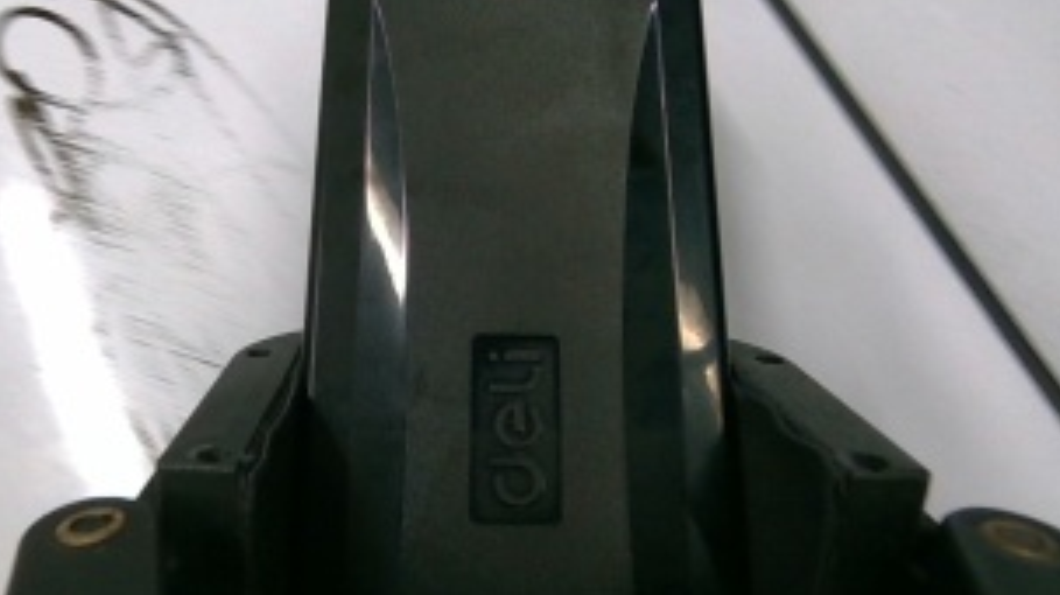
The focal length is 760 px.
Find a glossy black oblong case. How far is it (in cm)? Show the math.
Pixel: (516, 579)
Edge pixels: (309, 357), (722, 357)
Apparent span = 722 - 309 = 413 px
Physical span: about 4.2 cm
Distance = focal length * physical span / apparent span = 760 * 4.2 / 413 = 7.7 cm
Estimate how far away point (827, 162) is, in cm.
12.4
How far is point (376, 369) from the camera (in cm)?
7.8
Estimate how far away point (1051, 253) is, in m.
0.12
